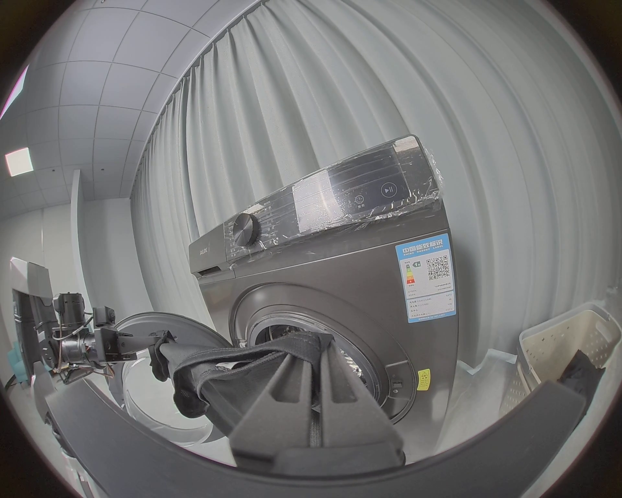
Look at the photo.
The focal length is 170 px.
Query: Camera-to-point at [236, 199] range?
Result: 881mm
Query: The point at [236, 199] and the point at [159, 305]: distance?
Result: 2730mm
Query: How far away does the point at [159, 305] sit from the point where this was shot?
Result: 2124mm
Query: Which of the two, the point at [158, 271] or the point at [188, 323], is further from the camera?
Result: the point at [158, 271]
